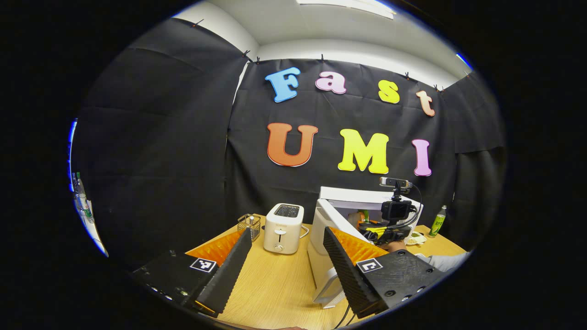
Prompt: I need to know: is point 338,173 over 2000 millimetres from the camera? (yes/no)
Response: No

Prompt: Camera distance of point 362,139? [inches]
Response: About 31.9 inches

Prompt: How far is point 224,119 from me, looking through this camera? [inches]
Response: About 29.8 inches

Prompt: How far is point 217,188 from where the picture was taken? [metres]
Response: About 0.762 metres

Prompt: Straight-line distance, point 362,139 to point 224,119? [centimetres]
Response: About 83.2 centimetres

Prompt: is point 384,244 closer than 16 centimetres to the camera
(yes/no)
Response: No

